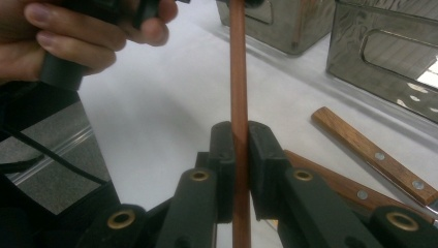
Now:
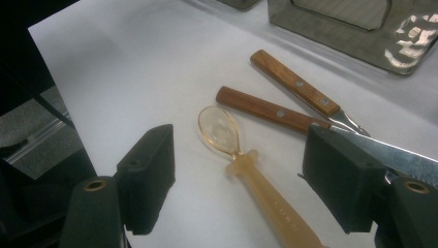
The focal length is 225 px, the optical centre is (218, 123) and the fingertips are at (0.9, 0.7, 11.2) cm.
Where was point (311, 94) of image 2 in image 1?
[398, 172]
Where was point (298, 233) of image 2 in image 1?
out of view
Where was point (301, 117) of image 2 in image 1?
[390, 203]
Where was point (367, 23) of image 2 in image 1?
out of view
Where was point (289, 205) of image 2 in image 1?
out of view
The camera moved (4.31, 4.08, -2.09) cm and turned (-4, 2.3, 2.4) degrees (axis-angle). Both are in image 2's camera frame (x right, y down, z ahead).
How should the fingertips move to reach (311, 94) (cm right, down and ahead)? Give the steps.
In image 1: (398, 172)
Lens distortion: small
Corrected for the turn = (398, 172) rotated by (4, -2.3, -2.4) degrees = (383, 148)
Shift in x = 383 - 311 = 72 px
Pixels from centre = 383 - 218 = 165 px
Depth = (focal length · move right - pixels from centre · move ahead) / shift = (225 · 4.31 - 165 · (-2.09)) / 72 = (969.75 - (-344.85)) / 72 = 1314.6 / 72 = 18.3 cm
Right of the camera = (x - centre x) · depth / focal length = (311 - 218) · 18.3 / 225 = 7.6 cm
Down from the camera = (y - centre y) · depth / focal length = (94 - 123) · 18.3 / 225 = -2.4 cm
Offset = (right, down, depth) - fingertips = (7.6, -2.4, 18.3) - (0.9, 0.7, 11.2) = (6.7, -3.1, 7.1) cm
Between the fingers? no
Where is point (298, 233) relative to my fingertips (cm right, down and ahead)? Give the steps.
In image 1: out of view, so can't triangulate
Depth ≈ 13.0 cm
Right of the camera = (x - centre x) · depth / focal length = (298 - 218) · 13.0 / 225 = 4.6 cm
Down from the camera = (y - centre y) · depth / focal length = (233 - 123) · 13.0 / 225 = 6.4 cm
Offset = (right, down, depth) - fingertips = (4.6, 6.4, 13.0) - (0.9, 0.7, 11.2) = (3.7, 5.7, 1.8) cm
Between the fingers? no
